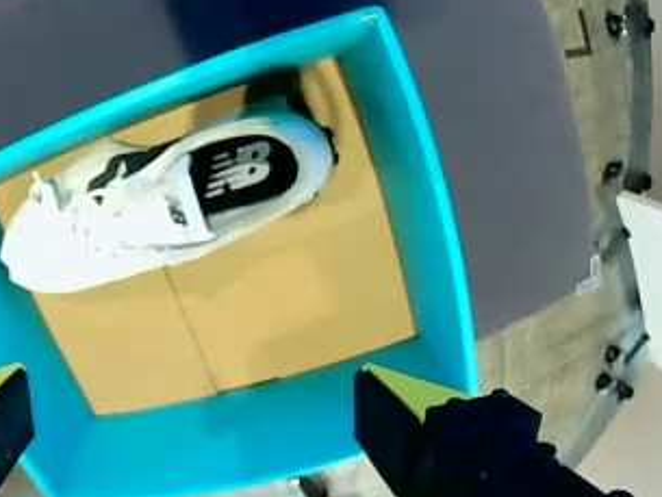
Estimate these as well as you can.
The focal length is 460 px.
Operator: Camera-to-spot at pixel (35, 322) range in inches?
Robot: 15.0 inches
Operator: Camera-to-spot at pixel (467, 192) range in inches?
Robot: 17.1 inches
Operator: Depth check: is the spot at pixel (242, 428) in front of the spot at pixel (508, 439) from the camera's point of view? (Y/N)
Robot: N
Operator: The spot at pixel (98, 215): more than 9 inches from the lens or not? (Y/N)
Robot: Y
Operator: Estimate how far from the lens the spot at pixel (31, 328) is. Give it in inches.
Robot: 14.6 inches
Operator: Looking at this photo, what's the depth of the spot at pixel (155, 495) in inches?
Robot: 12.8 inches
